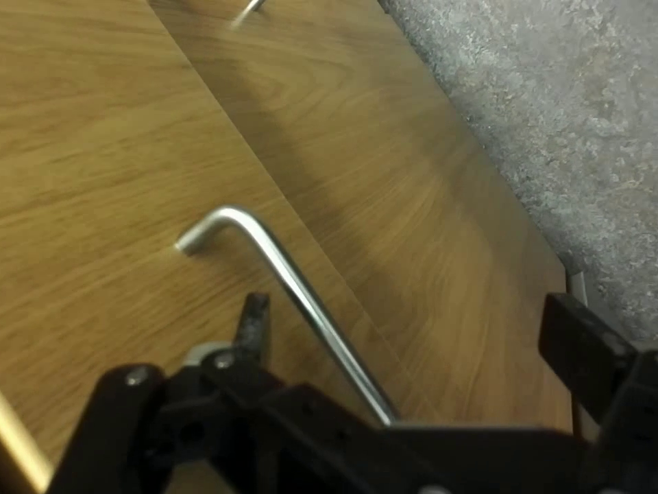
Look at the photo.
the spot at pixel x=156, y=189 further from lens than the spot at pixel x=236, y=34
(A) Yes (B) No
B
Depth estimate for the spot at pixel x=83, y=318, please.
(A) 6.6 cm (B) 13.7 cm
B
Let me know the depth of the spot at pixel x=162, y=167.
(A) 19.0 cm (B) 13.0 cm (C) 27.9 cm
A
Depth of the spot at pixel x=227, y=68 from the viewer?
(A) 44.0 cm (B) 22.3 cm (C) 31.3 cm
C
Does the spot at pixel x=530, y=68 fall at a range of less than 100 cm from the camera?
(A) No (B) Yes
B
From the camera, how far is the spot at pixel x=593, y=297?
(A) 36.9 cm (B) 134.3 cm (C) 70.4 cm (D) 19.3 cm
C
